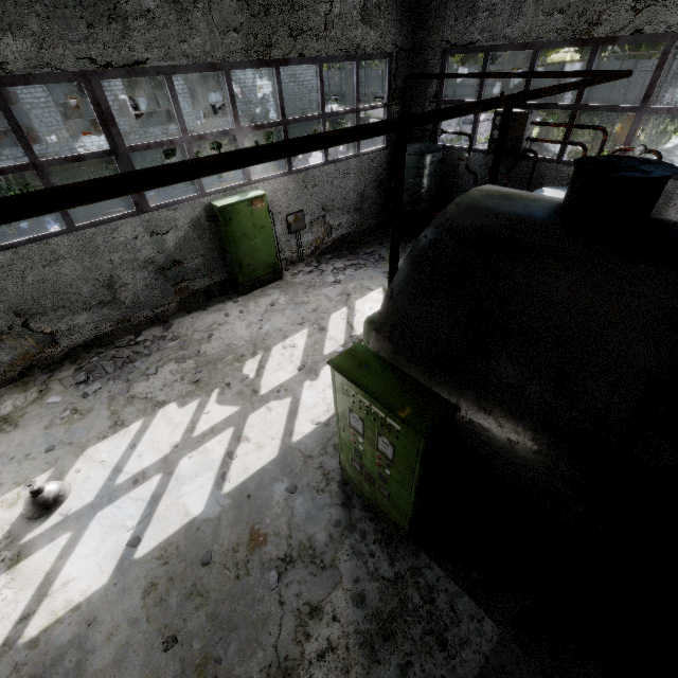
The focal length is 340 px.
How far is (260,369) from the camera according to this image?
23.8 ft

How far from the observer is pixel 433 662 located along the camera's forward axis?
3639 mm

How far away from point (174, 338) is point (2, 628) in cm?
541

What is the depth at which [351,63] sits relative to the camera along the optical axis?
588 inches

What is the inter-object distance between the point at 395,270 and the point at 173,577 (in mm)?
4889

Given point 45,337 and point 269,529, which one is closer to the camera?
point 269,529

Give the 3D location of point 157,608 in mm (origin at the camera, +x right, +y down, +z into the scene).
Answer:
(-2211, 3281, 4125)

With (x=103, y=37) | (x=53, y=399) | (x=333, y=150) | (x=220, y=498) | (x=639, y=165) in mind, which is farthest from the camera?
(x=333, y=150)

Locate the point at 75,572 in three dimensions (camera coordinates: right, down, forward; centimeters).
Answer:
(-347, 308, 447)

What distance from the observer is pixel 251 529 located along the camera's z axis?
15.7ft

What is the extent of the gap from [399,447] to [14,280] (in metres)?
7.89

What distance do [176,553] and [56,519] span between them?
2.04 m

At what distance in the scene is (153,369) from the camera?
744 cm

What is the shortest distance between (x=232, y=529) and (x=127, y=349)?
16.8 feet

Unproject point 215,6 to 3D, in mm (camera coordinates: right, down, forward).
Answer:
(-2443, -6575, 6711)

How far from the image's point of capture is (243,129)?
812 centimetres

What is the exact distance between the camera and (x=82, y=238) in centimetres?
696

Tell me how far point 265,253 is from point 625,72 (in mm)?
8571

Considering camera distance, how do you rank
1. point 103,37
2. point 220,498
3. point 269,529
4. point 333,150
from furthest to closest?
point 333,150 > point 103,37 > point 220,498 > point 269,529

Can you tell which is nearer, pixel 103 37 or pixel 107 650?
pixel 107 650

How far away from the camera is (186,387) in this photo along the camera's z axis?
22.9 ft

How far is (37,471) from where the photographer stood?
222 inches

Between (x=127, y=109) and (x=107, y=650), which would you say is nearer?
(x=107, y=650)
